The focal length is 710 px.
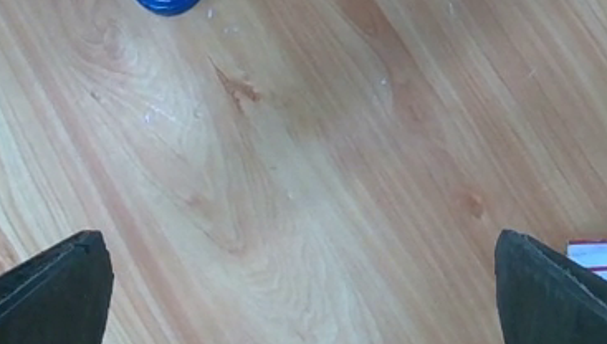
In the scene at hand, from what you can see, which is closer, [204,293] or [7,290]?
[7,290]

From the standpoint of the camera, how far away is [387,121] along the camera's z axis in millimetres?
297

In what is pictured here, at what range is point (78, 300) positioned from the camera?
0.129m

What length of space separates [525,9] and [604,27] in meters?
0.031

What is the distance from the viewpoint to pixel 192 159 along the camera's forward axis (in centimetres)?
31.5

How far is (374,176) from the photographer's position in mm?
299

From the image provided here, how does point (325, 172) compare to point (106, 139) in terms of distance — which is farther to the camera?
point (106, 139)

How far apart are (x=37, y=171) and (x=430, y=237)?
0.601 ft

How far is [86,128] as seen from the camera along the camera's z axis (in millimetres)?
326

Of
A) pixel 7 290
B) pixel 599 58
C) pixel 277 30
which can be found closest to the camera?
pixel 7 290

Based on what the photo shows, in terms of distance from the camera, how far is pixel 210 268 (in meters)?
0.314

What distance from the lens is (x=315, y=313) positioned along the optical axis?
30.5 cm

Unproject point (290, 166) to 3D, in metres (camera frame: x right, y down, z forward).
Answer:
(-0.006, -0.003, 0.306)

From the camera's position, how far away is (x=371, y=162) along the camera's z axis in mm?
299

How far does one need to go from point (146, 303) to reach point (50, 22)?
13.7 centimetres

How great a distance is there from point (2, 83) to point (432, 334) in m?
0.228

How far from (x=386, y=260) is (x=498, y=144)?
2.61 inches

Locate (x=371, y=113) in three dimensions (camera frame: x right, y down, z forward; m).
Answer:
(0.028, -0.025, 0.298)

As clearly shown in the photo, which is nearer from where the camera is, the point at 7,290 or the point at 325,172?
the point at 7,290

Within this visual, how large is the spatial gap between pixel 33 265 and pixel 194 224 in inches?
7.69

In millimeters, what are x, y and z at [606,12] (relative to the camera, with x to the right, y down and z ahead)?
(119, -63, 279)

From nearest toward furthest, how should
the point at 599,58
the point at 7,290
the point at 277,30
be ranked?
the point at 7,290 → the point at 599,58 → the point at 277,30

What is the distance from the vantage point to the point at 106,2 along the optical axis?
0.322m
